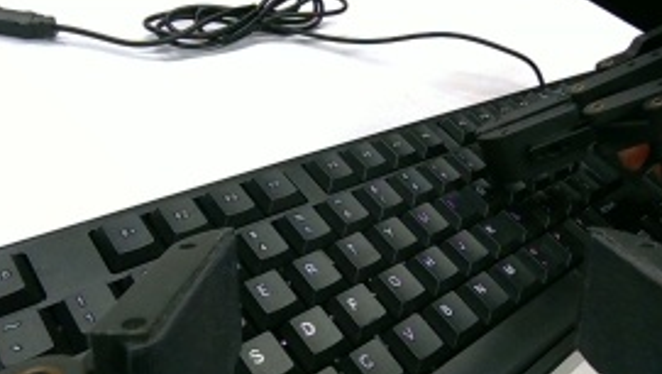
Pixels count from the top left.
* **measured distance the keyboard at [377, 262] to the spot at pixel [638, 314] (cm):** 11.7
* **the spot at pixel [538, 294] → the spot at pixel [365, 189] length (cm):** 8.2
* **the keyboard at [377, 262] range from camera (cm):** 19.1
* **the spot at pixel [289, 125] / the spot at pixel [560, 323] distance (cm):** 16.1
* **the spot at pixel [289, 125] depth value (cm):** 27.8
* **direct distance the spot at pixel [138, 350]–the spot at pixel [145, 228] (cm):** 12.3
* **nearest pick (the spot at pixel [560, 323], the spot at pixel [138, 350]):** spot at pixel [138, 350]
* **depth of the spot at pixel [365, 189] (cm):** 21.7
